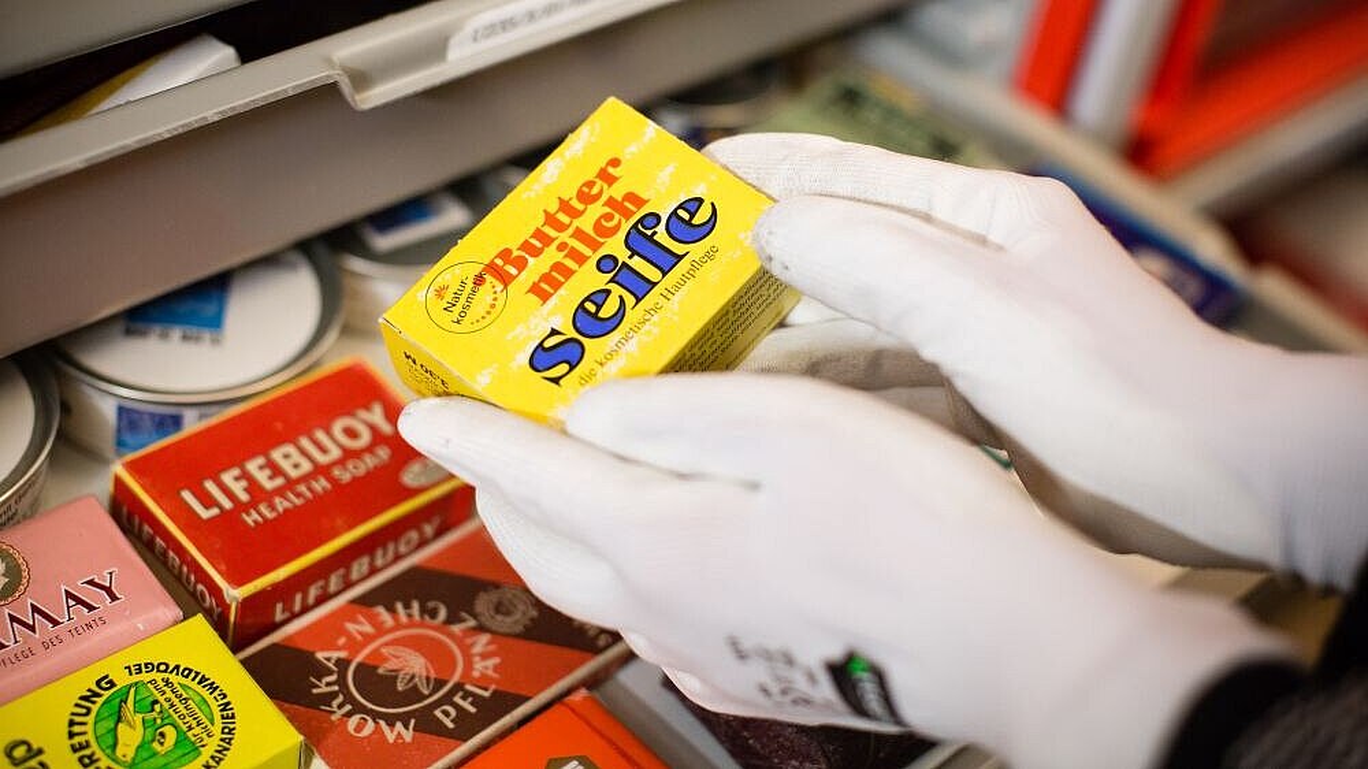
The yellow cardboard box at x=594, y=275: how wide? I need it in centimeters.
5.4cm
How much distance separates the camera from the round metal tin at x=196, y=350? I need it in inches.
19.7in
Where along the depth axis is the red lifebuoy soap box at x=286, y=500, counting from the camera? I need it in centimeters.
46.0cm
